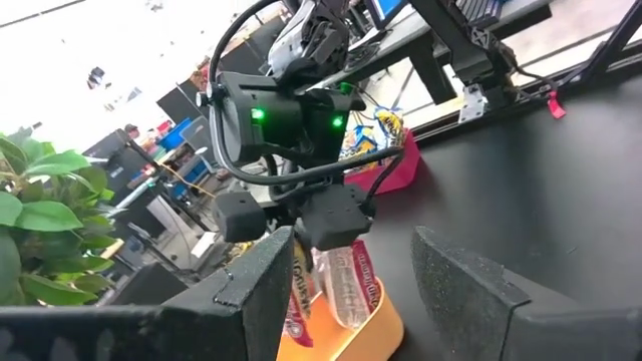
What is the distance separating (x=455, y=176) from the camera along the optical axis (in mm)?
573

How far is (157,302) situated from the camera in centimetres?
236.1

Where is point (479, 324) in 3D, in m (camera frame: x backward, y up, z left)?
(-0.067, -0.029, -0.033)

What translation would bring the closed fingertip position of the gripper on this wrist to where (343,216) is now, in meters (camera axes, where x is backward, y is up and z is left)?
(-0.195, -0.011, -0.008)

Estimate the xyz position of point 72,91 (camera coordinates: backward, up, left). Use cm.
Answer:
(-428.9, 122.6, 335.3)

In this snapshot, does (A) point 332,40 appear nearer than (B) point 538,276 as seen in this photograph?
Yes

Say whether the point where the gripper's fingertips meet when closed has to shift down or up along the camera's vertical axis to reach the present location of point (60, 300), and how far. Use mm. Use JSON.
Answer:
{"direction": "down", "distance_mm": 70}

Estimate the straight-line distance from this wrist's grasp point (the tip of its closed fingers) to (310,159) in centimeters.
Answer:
20.8

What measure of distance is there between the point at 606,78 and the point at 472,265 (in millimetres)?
641

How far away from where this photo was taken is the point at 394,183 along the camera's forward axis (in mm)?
655

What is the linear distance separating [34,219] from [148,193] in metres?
3.219

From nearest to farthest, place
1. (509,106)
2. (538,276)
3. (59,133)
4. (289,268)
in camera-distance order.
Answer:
1. (289,268)
2. (538,276)
3. (509,106)
4. (59,133)

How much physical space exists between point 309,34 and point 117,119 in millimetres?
5275

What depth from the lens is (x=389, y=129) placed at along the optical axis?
0.625 metres

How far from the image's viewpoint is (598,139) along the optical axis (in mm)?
442

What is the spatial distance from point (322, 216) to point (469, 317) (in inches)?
9.15

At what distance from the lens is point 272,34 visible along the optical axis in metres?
4.445

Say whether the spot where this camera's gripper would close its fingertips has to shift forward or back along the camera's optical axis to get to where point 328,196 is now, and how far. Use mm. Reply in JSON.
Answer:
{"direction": "forward", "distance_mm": 208}

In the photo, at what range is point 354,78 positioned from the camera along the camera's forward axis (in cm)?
116.7

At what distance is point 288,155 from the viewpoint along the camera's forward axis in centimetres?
29.6

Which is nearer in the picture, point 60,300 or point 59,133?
point 60,300

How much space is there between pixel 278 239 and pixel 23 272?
0.813 feet

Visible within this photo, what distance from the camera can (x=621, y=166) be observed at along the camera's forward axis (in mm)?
392

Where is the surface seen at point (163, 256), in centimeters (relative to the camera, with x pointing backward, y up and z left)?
(-329.8, -74.2, 164.2)

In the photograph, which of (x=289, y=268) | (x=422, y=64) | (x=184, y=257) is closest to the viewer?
(x=289, y=268)

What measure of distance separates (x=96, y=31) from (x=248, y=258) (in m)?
5.866
